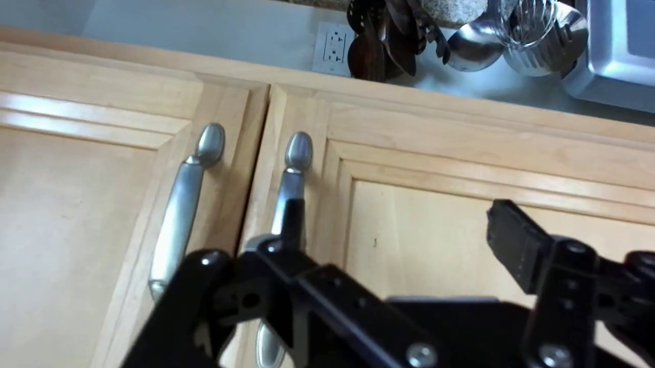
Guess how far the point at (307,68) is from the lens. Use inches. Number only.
25.5
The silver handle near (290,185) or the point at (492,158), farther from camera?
point at (492,158)
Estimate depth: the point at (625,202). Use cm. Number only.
23.9
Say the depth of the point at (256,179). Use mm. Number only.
216
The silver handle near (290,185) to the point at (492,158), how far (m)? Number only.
0.130
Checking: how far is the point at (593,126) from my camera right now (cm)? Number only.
25.9
